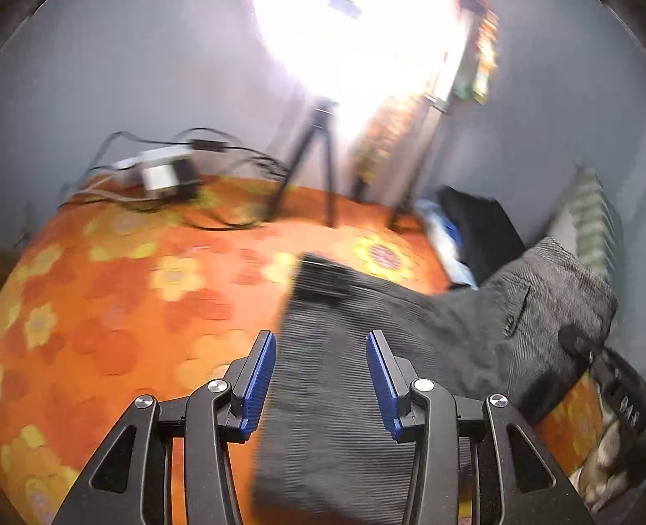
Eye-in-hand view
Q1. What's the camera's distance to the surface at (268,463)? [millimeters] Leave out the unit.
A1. 142

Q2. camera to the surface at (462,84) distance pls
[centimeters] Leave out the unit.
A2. 32.6

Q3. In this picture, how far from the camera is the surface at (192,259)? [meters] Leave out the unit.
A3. 0.290

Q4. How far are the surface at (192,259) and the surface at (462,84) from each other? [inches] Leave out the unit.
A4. 20.3

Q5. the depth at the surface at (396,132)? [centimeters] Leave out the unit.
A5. 39.7

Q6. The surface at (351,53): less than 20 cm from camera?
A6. Nope

